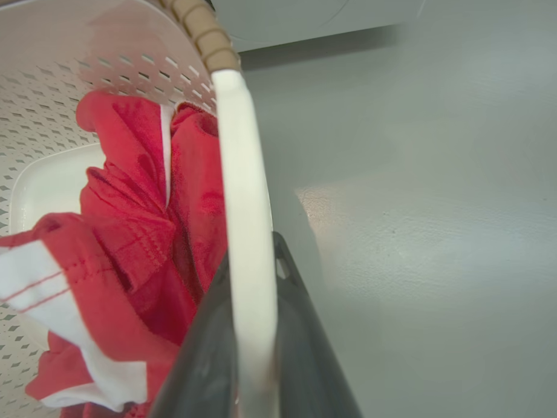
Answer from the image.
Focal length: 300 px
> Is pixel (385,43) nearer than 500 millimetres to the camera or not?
yep
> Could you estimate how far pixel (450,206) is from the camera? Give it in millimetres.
Depth: 210 millimetres.
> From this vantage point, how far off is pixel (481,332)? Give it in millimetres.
The depth is 196 millimetres.
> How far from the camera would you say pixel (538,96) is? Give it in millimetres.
The depth is 212 millimetres.
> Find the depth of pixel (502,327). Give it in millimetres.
I'd say 194 millimetres.
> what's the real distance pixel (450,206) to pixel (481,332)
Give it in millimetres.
88 millimetres or so.
